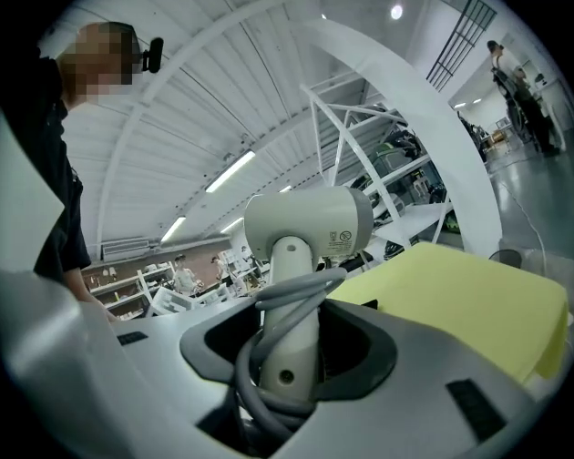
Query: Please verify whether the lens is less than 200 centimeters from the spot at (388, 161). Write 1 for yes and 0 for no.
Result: 1
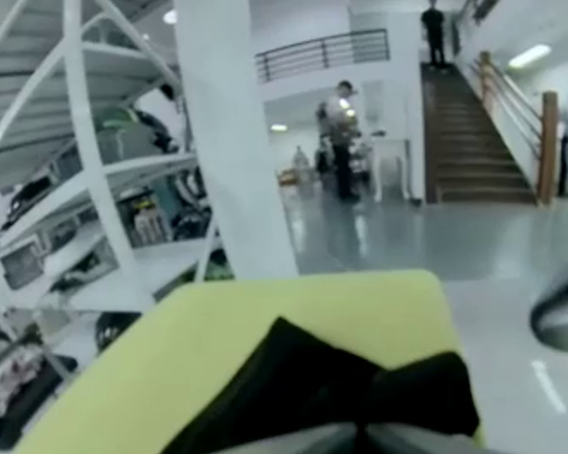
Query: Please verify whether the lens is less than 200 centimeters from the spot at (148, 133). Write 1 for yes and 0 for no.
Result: 1
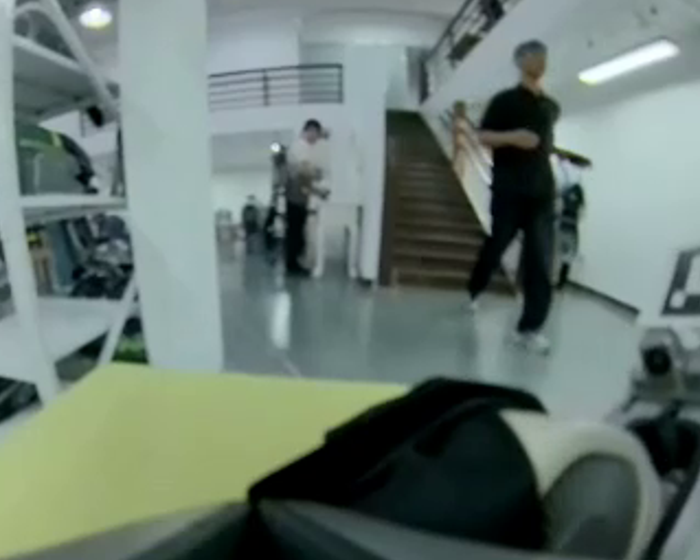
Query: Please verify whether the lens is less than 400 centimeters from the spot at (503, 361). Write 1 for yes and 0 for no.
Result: 1
